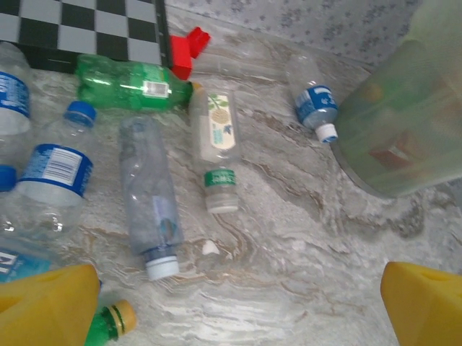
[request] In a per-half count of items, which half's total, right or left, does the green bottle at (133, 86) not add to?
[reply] Right
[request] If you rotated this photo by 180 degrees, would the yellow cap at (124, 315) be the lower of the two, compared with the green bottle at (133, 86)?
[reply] No
